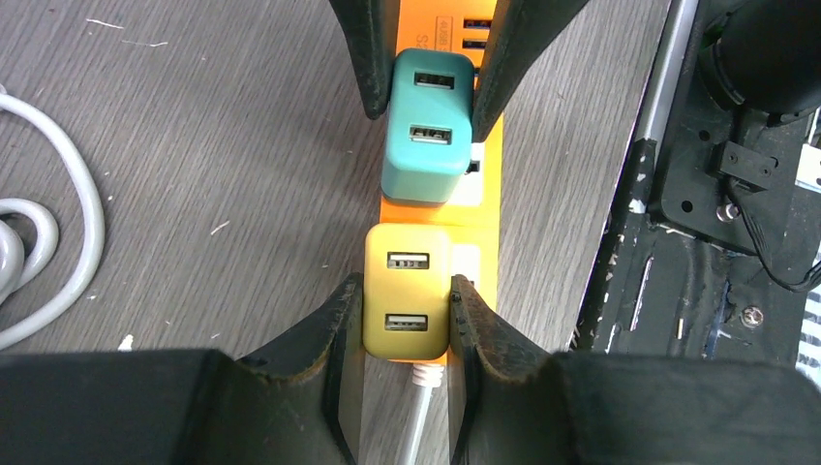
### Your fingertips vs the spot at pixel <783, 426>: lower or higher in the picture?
Higher

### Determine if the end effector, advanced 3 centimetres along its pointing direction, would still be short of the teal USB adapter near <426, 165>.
No

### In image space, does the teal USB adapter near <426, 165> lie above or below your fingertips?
Above

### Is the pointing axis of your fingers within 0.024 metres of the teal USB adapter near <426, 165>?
No

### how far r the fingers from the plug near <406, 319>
0.03 metres

